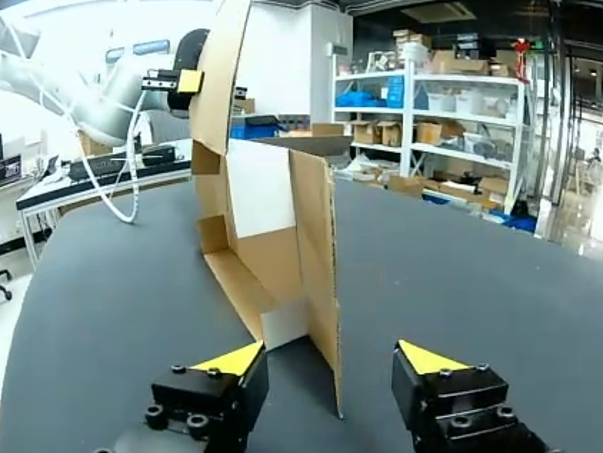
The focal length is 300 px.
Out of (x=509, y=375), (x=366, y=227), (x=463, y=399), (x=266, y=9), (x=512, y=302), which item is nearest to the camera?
(x=463, y=399)

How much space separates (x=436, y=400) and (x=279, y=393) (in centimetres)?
12.6

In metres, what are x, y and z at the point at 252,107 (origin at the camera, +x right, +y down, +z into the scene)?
(-0.610, -1.415, 3.386)

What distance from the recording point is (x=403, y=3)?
2752 mm

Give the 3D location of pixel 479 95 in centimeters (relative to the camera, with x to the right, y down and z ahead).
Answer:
(155.2, -121.0, 216.9)

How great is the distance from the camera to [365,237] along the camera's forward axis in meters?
0.402

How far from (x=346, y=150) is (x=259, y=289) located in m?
2.401

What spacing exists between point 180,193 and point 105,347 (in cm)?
52.5

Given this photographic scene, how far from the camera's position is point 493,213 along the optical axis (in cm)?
212.0

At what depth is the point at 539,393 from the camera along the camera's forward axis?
5.19 inches

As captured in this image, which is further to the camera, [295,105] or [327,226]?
[295,105]

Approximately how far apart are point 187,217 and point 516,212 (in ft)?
8.470

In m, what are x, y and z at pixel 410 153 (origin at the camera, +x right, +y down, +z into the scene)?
(1.101, -0.757, 2.875)

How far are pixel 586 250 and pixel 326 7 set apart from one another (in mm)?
4222

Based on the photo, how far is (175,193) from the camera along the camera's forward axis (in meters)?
0.672

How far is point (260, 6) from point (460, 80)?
8.432 feet

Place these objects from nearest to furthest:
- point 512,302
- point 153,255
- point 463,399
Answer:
1. point 463,399
2. point 512,302
3. point 153,255

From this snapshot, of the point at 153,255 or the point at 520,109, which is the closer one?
the point at 153,255

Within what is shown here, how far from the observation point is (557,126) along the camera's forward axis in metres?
1.708

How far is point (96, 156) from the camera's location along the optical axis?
1.229m

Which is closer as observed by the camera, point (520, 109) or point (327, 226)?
point (327, 226)

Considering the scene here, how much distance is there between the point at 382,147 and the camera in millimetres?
3070

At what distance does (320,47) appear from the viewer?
3.400 m
